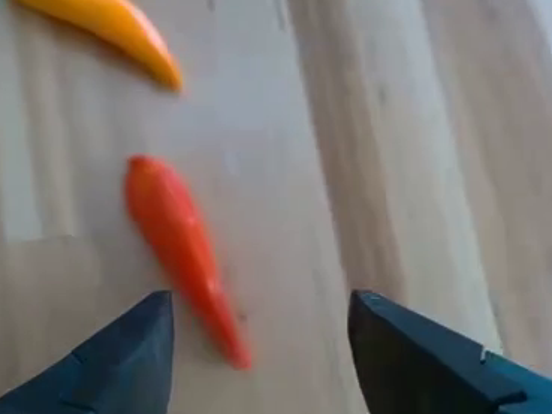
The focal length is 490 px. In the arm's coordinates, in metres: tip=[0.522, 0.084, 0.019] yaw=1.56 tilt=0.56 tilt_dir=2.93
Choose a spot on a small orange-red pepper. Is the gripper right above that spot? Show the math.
Small orange-red pepper: at (163, 211)
Where the gripper would land: (254, 312)
Gap right in the picture ≈ -0.025 m
Gap up in the picture ≈ 0.025 m
Picture right, in the arm's axes = (cos(yaw), sin(yaw)) = (cos(1.56), sin(1.56)) = (0.011, 1.000)
Picture up, in the arm's axes = (-sin(yaw), cos(yaw)) = (-1.000, 0.011)
Move = gap right × picture right + gap up × picture up = -0.025 × (0.011, 1.000) + 0.025 × (-1.000, 0.011) = (-0.025, -0.025) m
Goal = tip + move = (0.522, 0.084) + (-0.025, -0.025) = (0.497, 0.059) m
Distance to move = √((-0.025)² + (-0.025)²) = 0.035 m
Lined up (within 0.02 m)? 0.035 ≥ 0.02, so no
